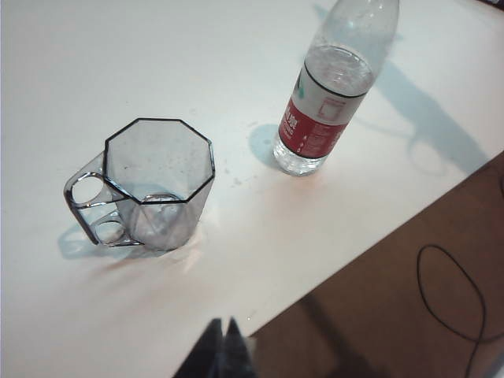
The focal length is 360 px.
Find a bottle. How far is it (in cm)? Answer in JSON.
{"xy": [349, 47], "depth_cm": 28.1}
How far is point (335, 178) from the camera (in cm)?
42.2
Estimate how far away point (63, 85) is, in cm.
40.5
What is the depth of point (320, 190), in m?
0.407
